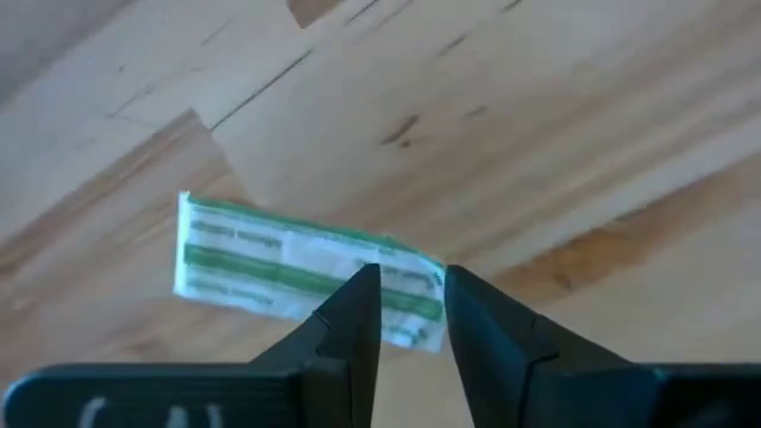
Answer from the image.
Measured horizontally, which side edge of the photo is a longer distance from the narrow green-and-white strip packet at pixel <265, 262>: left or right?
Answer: right
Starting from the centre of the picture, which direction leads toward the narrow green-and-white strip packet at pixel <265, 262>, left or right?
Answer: left
